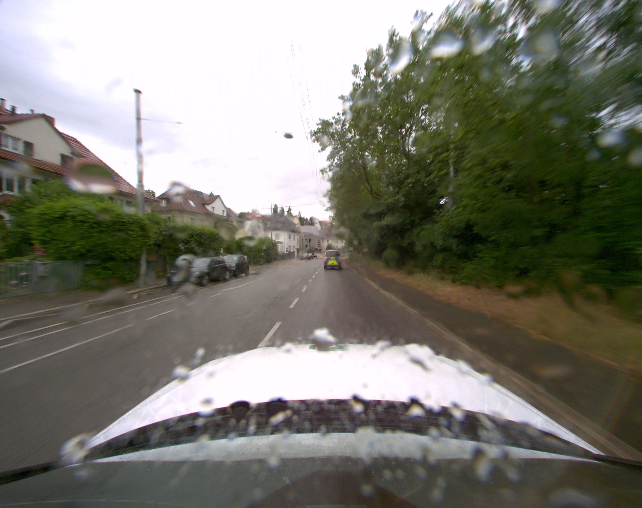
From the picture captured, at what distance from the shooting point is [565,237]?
6328 millimetres

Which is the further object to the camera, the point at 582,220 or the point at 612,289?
the point at 582,220

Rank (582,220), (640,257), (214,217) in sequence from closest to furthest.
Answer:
(640,257) < (582,220) < (214,217)

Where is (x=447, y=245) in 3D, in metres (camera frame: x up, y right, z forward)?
(0.32, 5.62, 11.03)

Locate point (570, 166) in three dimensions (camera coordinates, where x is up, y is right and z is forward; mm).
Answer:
(1813, 5219, 5119)

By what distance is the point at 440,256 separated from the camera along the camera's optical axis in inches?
428

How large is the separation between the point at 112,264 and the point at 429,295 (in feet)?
44.5

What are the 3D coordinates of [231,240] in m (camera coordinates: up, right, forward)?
(1.71, -13.88, 35.44)

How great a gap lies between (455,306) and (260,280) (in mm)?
10628

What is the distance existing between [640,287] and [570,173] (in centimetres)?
248

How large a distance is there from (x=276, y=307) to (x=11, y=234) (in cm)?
1811

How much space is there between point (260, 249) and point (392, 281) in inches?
914

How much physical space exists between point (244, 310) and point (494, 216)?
7.97 meters

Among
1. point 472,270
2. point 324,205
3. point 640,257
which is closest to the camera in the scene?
point 640,257

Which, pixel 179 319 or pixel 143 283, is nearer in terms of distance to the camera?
pixel 179 319

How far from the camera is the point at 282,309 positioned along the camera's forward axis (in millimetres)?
6809

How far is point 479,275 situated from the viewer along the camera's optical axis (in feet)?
28.1

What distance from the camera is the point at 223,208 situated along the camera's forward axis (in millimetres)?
43489

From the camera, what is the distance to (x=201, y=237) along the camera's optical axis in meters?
17.8

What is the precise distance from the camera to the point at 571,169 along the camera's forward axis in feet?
16.6

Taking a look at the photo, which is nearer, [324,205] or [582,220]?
[582,220]

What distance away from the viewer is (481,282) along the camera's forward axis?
28.8ft

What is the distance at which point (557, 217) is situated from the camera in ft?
23.5
